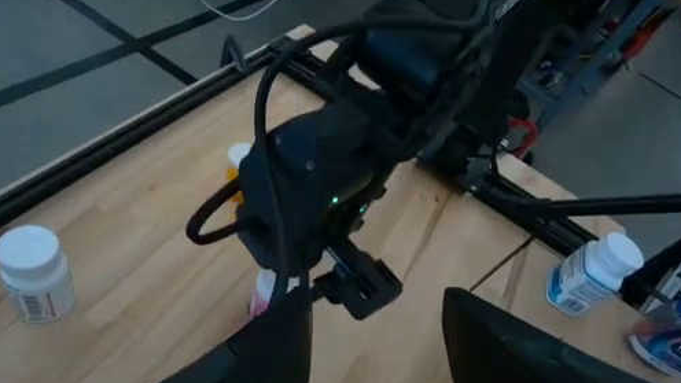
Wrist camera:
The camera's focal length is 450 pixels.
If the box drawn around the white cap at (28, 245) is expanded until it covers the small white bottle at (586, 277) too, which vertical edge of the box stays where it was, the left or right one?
Left.

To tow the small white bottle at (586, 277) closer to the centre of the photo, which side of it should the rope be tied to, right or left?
Left.

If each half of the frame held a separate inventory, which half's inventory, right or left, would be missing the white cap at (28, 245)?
Right.

